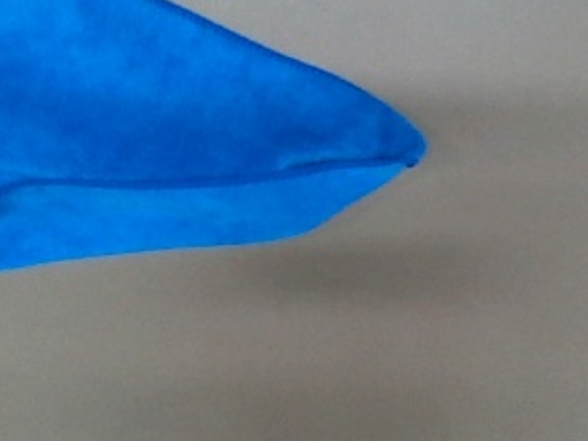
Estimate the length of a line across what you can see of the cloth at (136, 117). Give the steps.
Real size: about 17.1 cm
Edge pixels: (59, 261), (192, 14)
Size in pixels = sqrt((192 - 59)^2 + (261 - 14)^2) = 281 px
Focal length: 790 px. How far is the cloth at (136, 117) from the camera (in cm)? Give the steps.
Depth = focal length * real size / size in pixels = 790 * 17.1 / 281 = 48.1 cm
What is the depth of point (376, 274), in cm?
49.1
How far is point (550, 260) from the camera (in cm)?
48.9
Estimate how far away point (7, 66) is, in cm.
45.4
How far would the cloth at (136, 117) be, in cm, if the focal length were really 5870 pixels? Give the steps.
Depth = focal length * real size / size in pixels = 5870 * 17.1 / 281 = 357.2 cm
